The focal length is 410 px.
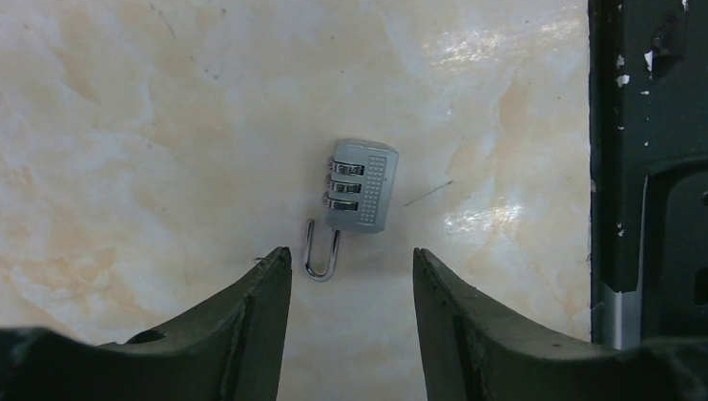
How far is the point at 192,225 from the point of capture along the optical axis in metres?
0.17

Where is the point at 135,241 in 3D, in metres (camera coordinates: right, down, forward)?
(-0.091, 0.017, 0.170)

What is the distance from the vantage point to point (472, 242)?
0.534 ft

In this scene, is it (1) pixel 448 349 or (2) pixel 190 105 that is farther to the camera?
(2) pixel 190 105

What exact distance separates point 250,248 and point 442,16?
4.43 inches

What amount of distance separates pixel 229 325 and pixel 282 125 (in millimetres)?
88

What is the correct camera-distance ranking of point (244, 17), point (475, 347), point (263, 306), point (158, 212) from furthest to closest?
1. point (158, 212)
2. point (244, 17)
3. point (263, 306)
4. point (475, 347)

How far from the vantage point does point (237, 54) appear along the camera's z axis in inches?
5.69

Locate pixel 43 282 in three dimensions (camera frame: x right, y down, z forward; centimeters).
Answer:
(-13.8, 3.6, 18.0)

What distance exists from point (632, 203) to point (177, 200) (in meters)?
0.17

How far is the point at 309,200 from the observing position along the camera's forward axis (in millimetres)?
161

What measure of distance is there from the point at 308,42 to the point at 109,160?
0.298 feet

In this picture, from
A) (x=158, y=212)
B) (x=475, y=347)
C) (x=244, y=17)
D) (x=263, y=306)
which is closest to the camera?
(x=475, y=347)

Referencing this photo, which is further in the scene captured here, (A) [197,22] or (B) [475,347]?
(A) [197,22]

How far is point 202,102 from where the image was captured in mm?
151

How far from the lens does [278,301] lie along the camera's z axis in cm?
12.0

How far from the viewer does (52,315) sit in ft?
0.61

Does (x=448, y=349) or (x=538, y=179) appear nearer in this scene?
(x=448, y=349)

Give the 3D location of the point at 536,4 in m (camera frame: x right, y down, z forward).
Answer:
(0.059, -0.064, 0.134)

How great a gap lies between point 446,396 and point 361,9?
119mm

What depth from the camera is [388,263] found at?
0.17m

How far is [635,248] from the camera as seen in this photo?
155 millimetres

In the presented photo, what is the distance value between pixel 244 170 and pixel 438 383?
0.10 m
